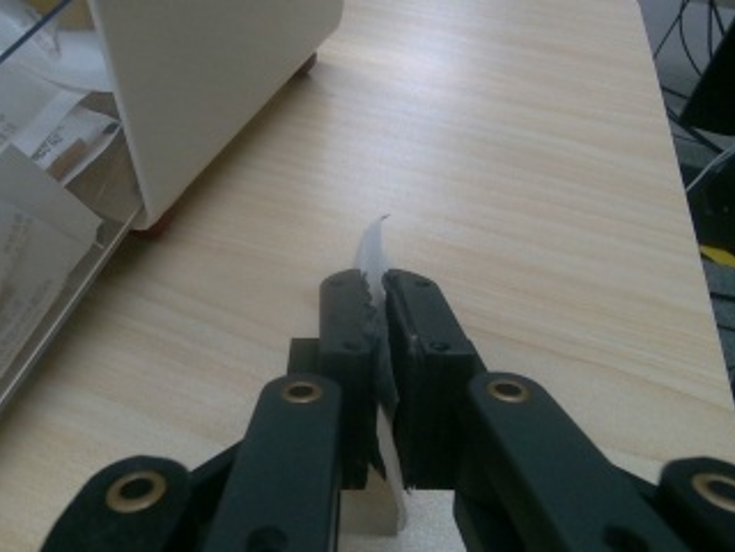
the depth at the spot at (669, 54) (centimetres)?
Depth: 148.9 centimetres.
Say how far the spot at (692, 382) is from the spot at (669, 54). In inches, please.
Around 66.0 inches.
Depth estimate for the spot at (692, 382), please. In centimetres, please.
Its depth is about 15.3 centimetres.
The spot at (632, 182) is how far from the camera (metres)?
The depth is 0.214 metres.
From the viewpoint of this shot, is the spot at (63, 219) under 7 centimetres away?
No
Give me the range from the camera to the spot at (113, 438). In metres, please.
About 0.119 metres.
